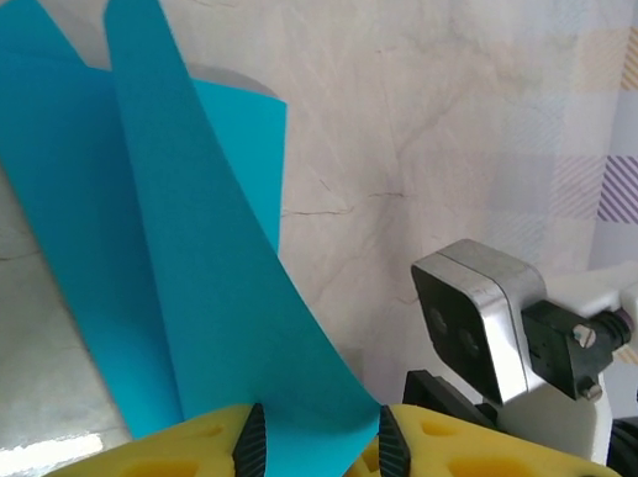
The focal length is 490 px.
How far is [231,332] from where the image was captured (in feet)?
0.30

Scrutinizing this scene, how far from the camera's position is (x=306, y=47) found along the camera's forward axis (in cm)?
14.8

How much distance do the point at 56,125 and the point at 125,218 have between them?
0.02 m

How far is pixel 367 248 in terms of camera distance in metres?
0.19

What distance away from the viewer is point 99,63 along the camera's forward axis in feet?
0.33

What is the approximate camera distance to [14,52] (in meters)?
0.09

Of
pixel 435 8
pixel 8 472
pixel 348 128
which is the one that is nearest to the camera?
pixel 8 472

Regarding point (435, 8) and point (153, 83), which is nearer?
point (153, 83)

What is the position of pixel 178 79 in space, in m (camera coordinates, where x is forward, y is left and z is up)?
(0.078, 0.022, 0.025)

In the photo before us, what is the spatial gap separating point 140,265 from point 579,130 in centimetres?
45.8

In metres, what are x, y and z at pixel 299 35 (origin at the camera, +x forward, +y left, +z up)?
(0.145, 0.006, 0.061)

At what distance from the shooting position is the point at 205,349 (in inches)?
3.85

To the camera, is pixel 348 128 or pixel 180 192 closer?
pixel 180 192

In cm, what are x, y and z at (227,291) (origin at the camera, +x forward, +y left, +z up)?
(8.9, 1.7, -1.0)

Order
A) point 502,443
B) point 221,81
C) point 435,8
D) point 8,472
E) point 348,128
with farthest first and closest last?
1. point 435,8
2. point 348,128
3. point 221,81
4. point 8,472
5. point 502,443

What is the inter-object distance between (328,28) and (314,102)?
0.02 meters

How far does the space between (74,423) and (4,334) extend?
27 millimetres

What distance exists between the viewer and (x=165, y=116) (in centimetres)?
8.1

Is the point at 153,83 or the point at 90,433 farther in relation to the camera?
the point at 90,433

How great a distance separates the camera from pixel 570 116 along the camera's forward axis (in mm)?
419

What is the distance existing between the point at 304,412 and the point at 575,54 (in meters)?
0.42

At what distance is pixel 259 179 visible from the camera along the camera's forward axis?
0.14 m

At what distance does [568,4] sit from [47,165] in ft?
1.30
